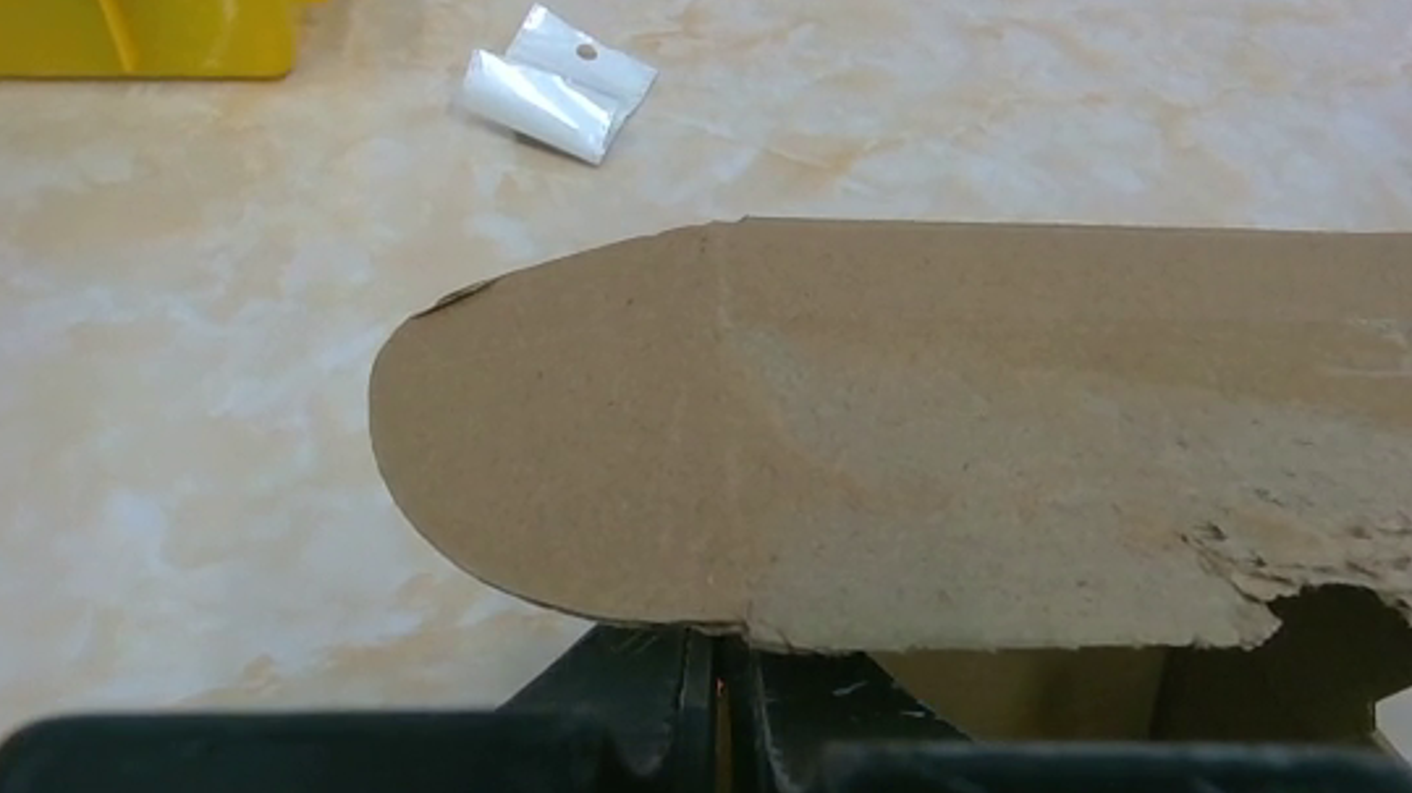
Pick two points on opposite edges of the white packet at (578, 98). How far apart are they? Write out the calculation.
Actual size ≈ 4.7 cm
Endpoints: (500, 55), (621, 123)
Apparent size = √((621 - 500)² + (123 - 55)²) = 139 px
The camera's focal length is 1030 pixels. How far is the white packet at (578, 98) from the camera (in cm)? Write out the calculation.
Depth = focal length × actual size / apparent size = 1030 × 4.7 / 139 = 34.8 cm
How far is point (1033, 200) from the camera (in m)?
0.37
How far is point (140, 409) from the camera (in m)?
0.27
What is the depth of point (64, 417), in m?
0.26
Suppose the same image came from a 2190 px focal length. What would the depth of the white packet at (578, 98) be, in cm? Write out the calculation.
Depth = focal length × actual size / apparent size = 2190 × 4.7 / 139 = 74.1 cm
